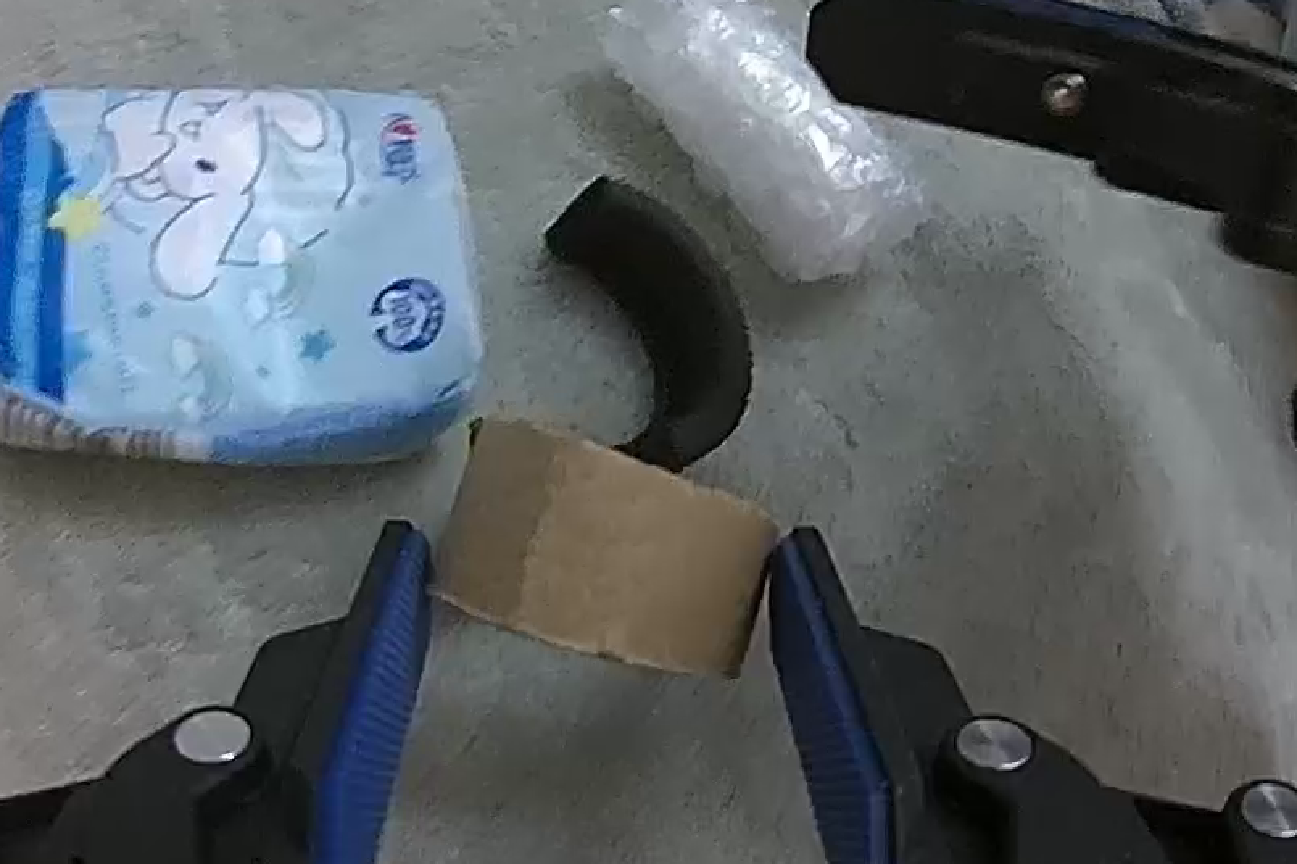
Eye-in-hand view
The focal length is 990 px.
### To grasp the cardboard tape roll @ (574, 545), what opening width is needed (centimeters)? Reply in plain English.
The cardboard tape roll @ (574, 545) measures 2.1 cm across.

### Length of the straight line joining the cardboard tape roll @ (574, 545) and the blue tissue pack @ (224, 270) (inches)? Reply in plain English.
The actual distance between the cardboard tape roll @ (574, 545) and the blue tissue pack @ (224, 270) is close to 2.6 in.

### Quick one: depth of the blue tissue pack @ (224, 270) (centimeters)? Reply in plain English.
In camera coordinates, the blue tissue pack @ (224, 270) has a depth of 13.3 cm.

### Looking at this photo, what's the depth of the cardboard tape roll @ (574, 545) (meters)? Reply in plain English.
The camera is separated from the cardboard tape roll @ (574, 545) by 0.101 m.

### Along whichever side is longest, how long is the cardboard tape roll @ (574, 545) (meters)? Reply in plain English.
Taking its longest dimension, the cardboard tape roll @ (574, 545) measures about 0.037 m.

